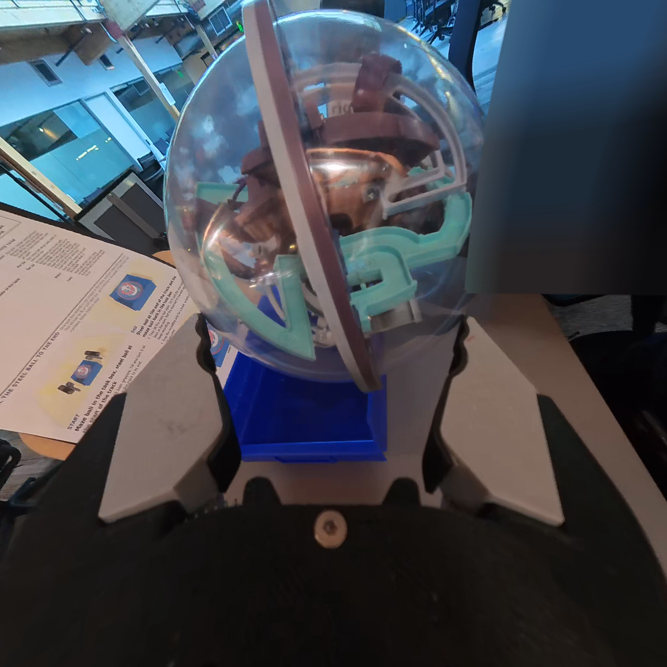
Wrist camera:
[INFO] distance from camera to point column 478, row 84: 304.9 cm
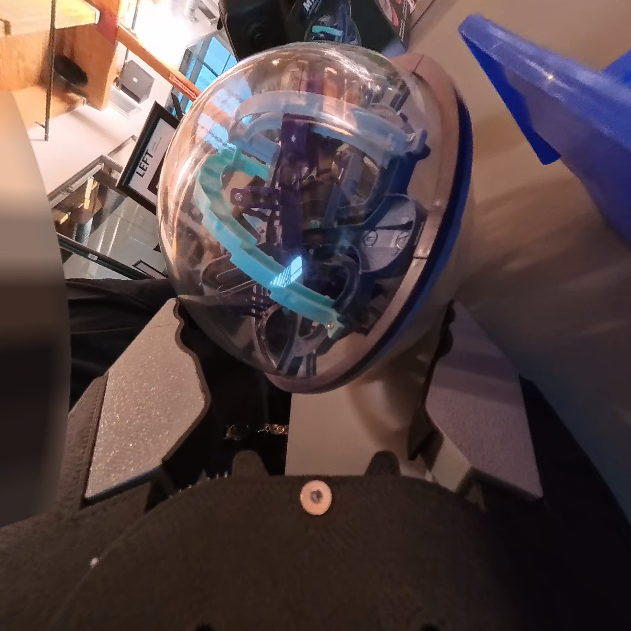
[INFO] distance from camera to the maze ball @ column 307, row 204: 8.6 cm
